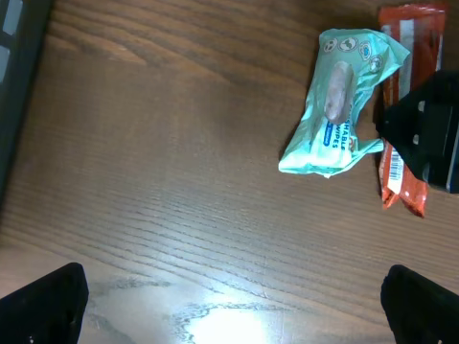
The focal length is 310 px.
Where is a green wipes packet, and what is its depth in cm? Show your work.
Location: (360, 57)
Opposite edges: (324, 176), (370, 31)
Size in the image = √((370 − 324)² + (176 − 31)²) = 152 px
Actual size ≈ 11.0 cm
Distance from the camera = focal length × actual size ÷ size in the image = 310 × 11.0 ÷ 152 = 22.4 cm
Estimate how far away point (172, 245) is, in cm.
27.4
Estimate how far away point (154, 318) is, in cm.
27.7
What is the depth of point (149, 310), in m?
0.28
